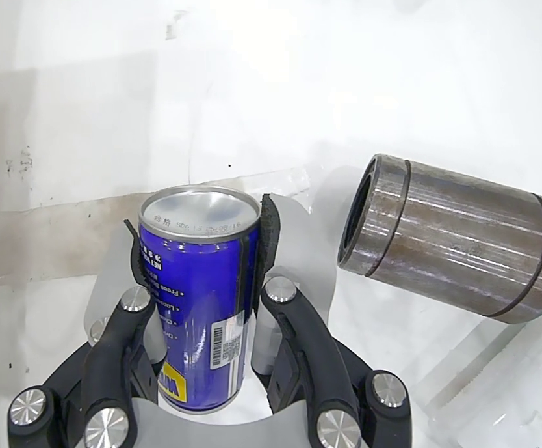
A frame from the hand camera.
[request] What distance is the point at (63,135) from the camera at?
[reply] 19.5 centimeters
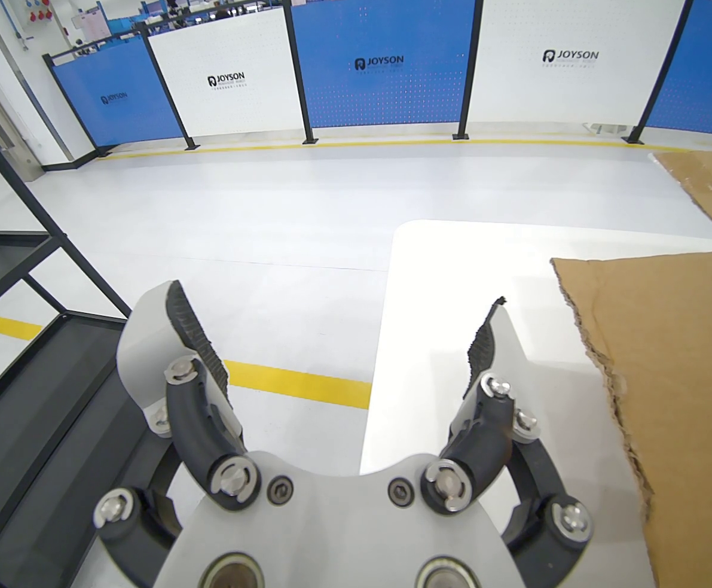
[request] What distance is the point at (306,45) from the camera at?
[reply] 222.3 centimeters
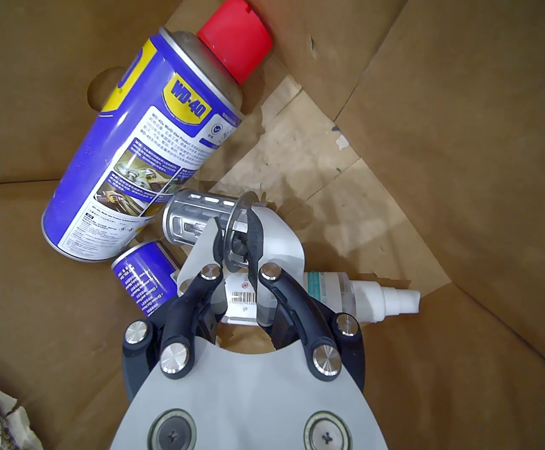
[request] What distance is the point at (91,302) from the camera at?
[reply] 15.5 centimeters
